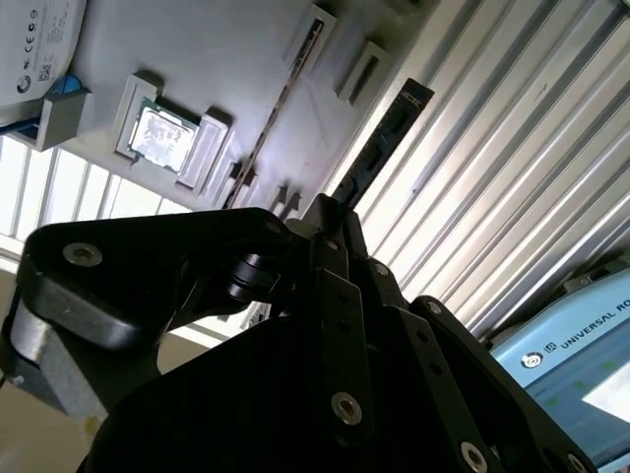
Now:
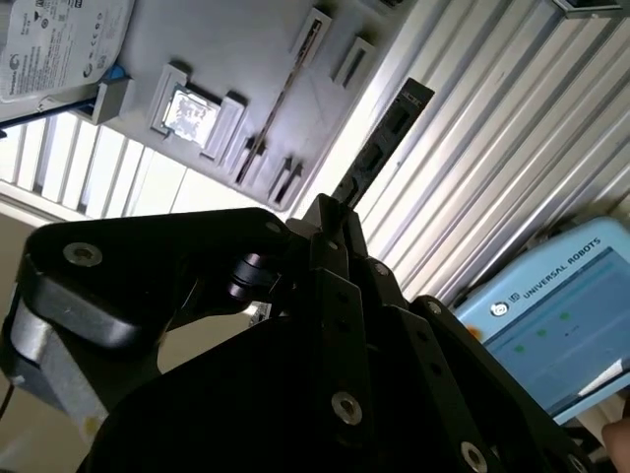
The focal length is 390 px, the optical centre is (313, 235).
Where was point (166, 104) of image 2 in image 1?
[133, 124]
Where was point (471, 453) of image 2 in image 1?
on the gripper
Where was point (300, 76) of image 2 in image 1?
[297, 89]
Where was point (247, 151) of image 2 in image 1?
[232, 180]
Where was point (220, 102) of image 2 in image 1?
[198, 122]
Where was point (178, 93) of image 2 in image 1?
[147, 110]
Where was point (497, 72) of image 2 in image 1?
[538, 84]
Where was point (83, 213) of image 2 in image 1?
hidden
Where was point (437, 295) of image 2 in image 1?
hidden
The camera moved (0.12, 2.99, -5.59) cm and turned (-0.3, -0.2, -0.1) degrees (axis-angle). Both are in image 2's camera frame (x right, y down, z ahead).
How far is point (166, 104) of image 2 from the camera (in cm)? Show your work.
Match in image 1: (133, 124)
Lens distortion: small
With the camera's turn undone = (133, 124) rotated by (0.3, 0.2, 0.1) degrees = (135, 122)
Shift in x = 135 - 166 = -31 px
Pixels from centre = 135 - 313 = -178 px
Depth = (focal length * move right - pixels from centre * move ahead) / shift = (390 * 0.12 - (-178) * (-5.59)) / (-31) = (46.8 - 995.02) / (-31) = -948.22 / (-31) = 30.6 cm
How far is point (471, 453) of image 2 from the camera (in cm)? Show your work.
Match in image 1: it moves with the camera, so can't triangulate
Depth: about 6.3 cm
